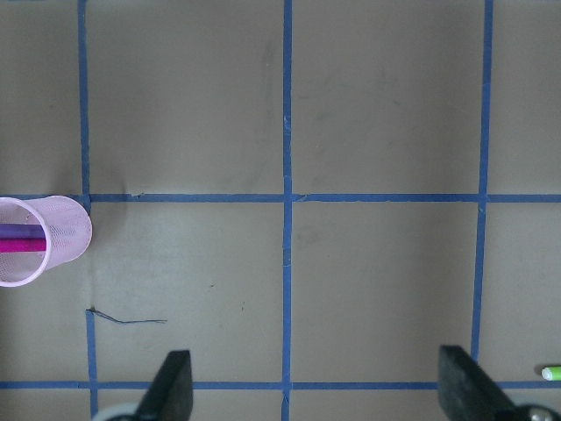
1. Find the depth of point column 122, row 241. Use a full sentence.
Point column 122, row 241 is at a depth of 50.6 centimetres.
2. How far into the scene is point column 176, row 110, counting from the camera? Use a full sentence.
Looking through the camera, point column 176, row 110 is about 49.1 centimetres away.
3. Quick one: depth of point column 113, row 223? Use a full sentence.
Point column 113, row 223 lies at roughly 50.3 centimetres from the camera.
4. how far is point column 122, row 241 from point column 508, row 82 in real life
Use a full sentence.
As the crow flies, point column 508, row 82 to point column 122, row 241 is 50.9 centimetres.
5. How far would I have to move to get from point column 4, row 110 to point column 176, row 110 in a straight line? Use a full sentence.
The real-world distance between point column 4, row 110 and point column 176, row 110 is approximately 20.9 centimetres.
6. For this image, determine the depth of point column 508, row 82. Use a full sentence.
In this image, the depth of point column 508, row 82 is roughly 48.8 centimetres.
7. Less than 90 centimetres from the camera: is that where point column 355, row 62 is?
yes
